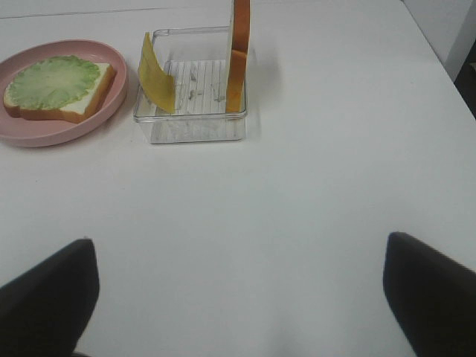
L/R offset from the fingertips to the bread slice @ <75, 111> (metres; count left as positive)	0.199
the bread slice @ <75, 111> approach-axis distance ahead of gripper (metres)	0.372
